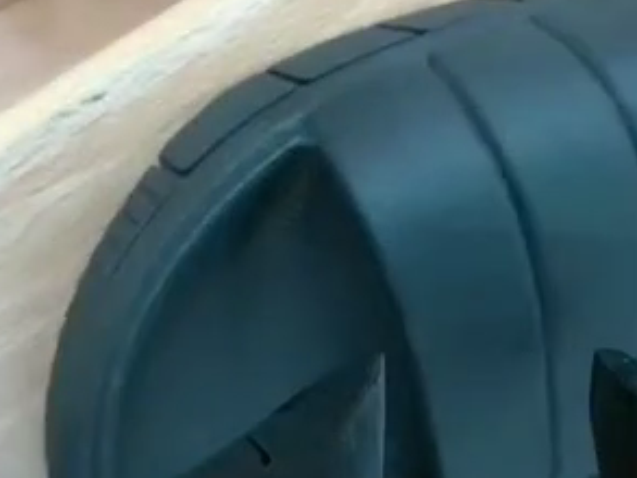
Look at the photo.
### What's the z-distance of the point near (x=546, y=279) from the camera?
126 millimeters

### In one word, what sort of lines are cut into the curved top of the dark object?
Grooves

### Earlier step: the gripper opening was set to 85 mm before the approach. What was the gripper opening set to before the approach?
85 mm

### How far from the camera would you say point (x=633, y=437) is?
80 millimeters

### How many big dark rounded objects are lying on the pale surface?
There is one big dark rounded object.

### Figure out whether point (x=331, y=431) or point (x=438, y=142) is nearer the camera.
Point (x=331, y=431)

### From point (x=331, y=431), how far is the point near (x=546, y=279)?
66 millimeters

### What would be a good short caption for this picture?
Dark grooved object on pale wood

